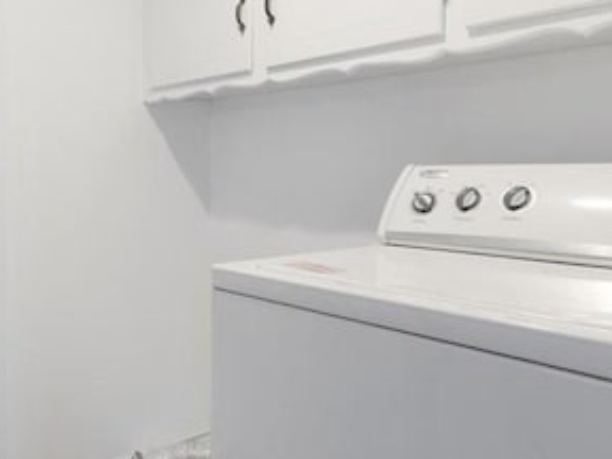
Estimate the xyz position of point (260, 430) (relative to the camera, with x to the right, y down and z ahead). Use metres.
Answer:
(-0.08, 0.30, 0.94)

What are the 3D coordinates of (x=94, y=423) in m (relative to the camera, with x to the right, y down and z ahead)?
(-0.70, 0.64, 1.93)

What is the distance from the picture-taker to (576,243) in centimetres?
117

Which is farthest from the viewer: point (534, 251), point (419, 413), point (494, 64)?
point (494, 64)

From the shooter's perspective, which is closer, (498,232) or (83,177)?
(498,232)

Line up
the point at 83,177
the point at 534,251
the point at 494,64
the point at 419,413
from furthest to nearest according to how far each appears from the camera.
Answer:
the point at 83,177, the point at 494,64, the point at 534,251, the point at 419,413

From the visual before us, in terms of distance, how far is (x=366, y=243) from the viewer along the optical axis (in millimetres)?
1749

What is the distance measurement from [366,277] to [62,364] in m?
1.28

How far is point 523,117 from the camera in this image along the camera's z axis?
1.48 metres

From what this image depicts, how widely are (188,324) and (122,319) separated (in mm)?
285

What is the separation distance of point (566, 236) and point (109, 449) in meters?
1.53

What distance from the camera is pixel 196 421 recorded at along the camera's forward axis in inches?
88.8

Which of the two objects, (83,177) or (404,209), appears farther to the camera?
(83,177)

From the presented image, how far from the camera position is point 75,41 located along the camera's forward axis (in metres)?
1.73

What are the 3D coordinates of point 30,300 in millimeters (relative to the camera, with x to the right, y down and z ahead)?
(-838, 225, 1709)

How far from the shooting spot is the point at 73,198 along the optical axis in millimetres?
1785

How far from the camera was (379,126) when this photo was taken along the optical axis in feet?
5.62

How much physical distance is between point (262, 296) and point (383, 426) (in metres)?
0.24

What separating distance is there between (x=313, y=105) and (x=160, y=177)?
587 mm

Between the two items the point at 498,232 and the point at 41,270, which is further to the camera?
the point at 41,270

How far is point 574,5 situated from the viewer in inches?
44.0

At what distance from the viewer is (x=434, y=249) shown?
4.34 feet
